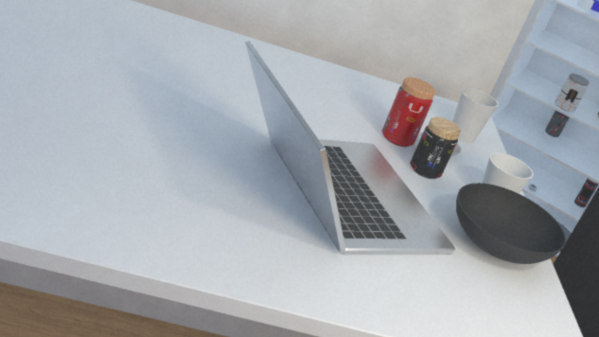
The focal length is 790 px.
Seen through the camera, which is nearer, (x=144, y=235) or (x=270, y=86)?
(x=144, y=235)

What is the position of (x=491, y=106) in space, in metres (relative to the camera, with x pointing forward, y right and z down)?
(1.648, 0.402, -0.130)

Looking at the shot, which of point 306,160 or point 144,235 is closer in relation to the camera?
point 144,235

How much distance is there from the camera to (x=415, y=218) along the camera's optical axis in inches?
50.86

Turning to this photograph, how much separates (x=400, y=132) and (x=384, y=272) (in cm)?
42.8

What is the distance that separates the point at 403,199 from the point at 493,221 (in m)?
0.17

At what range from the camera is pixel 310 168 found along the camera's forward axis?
44.51 inches

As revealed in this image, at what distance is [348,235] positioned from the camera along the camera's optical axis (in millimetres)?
1184

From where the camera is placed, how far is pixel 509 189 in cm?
138.4

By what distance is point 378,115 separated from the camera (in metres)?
1.63

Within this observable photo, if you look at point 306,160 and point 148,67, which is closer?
point 306,160

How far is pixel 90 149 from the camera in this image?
1194mm

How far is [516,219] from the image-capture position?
1377 millimetres

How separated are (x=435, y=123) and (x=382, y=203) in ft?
0.69

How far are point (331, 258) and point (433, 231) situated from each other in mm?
217

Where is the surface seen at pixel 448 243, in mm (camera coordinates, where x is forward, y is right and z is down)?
(1254, 237, 120)

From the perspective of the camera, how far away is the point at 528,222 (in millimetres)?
1368

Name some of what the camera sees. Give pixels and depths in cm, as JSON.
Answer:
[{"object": "bowl", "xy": [508, 224], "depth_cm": 137.3}, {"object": "cup", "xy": [473, 113], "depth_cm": 160.8}, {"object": "jar", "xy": [435, 148], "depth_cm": 141.7}]
